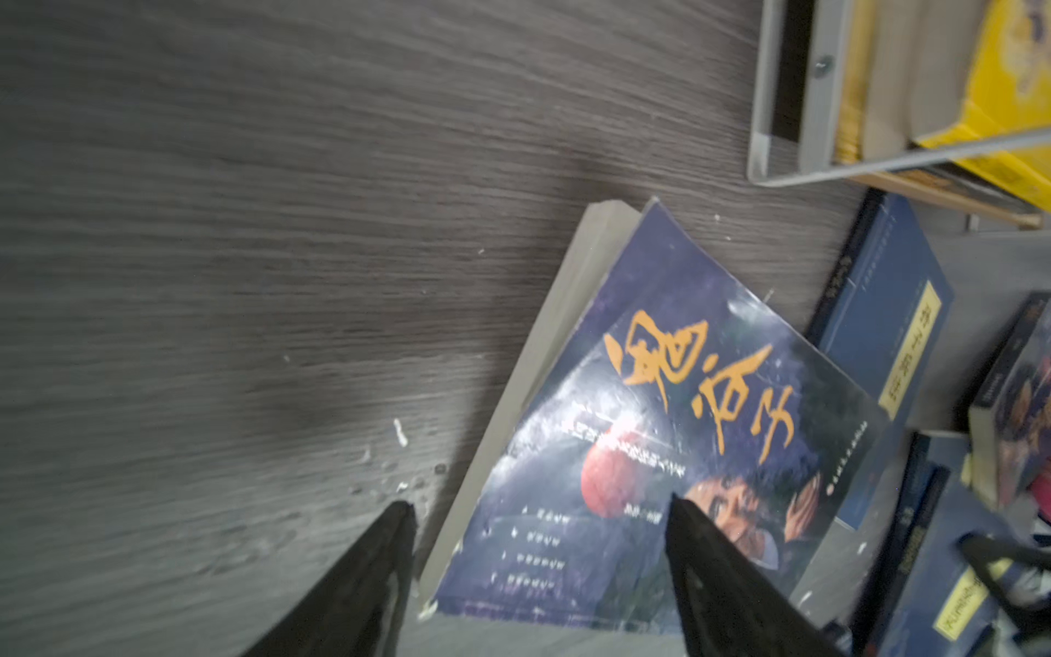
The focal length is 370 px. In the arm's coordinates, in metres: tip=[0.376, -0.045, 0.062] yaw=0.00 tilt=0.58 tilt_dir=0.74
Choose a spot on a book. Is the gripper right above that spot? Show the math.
Book: at (687, 400)
Where the gripper would land: (498, 473)
Offset right in the picture ≈ 0.077 m
Offset up in the picture ≈ 0.015 m
Picture right, in the arm's axes = (cos(yaw), sin(yaw)) = (cos(0.00), sin(0.00)) = (1.000, 0.000)
Picture up, in the arm's axes = (-sin(yaw), cos(yaw)) = (0.000, 1.000)
Move = offset right × picture right + offset up × picture up = 0.077 × (1.000, 0.000) + 0.015 × (0.000, 1.000) = (0.077, 0.015) m
Target = tip + move = (0.376, -0.045) + (0.077, 0.015) = (0.453, -0.030) m
Distance to move = √(0.077² + 0.015²) = 0.078 m
Lined up (within 0.02 m)? 0.078 ≥ 0.02, so no
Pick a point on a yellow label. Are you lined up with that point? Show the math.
Yellow label: at (914, 343)
Where the gripper would land: (498, 473)
Offset right in the picture ≈ 0.314 m
Offset up in the picture ≈ 0.017 m
Picture right, in the arm's axes = (cos(yaw), sin(yaw)) = (cos(0.00), sin(0.00)) = (1.000, 0.000)
Picture up, in the arm's axes = (-sin(yaw), cos(yaw)) = (0.000, 1.000)
Move = offset right × picture right + offset up × picture up = 0.314 × (1.000, 0.000) + 0.017 × (0.000, 1.000) = (0.314, 0.017) m
Target = tip + move = (0.376, -0.045) + (0.314, 0.017) = (0.690, -0.028) m
Distance to move = √(0.314² + 0.017²) = 0.314 m
Lined up (within 0.02 m)? 0.314 ≥ 0.02, so no
